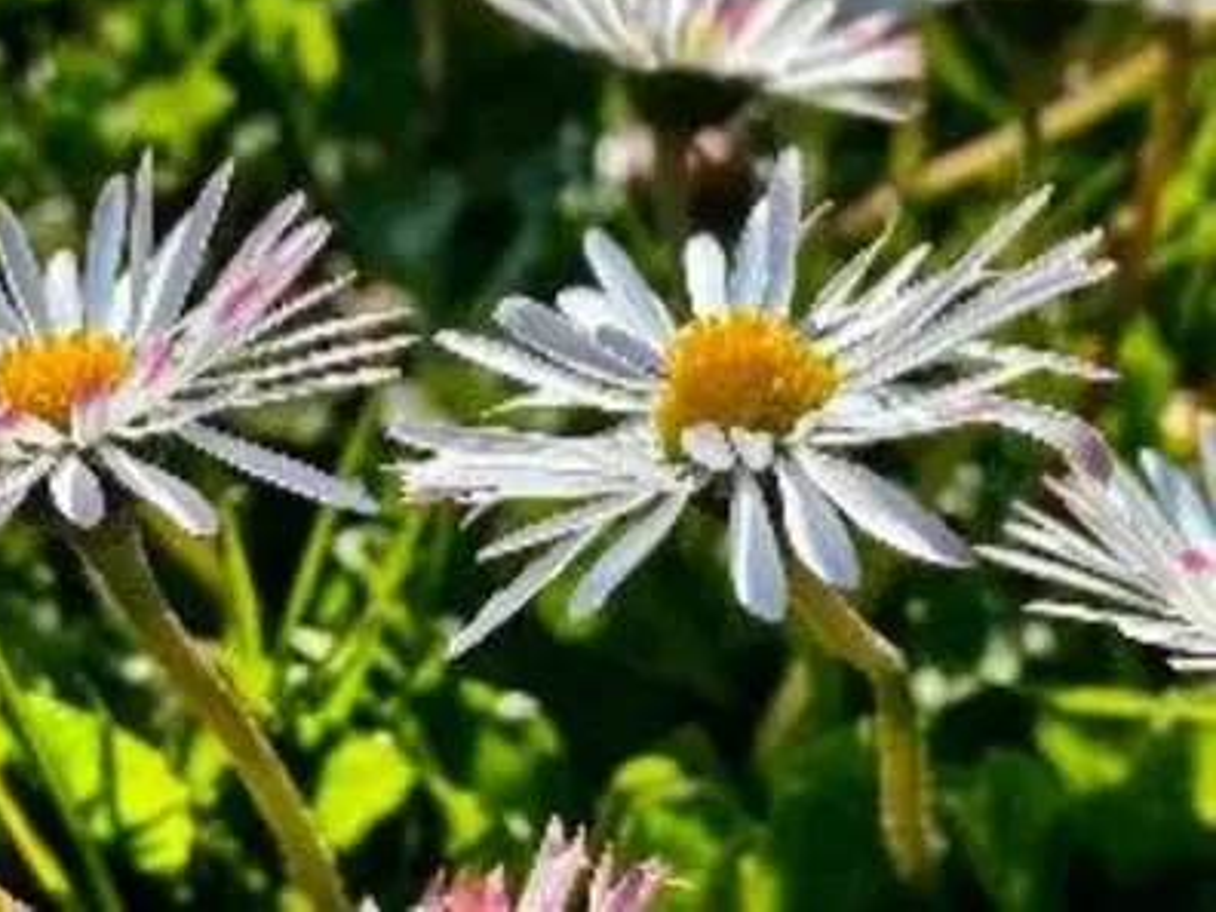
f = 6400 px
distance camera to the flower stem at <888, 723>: 21.9 cm
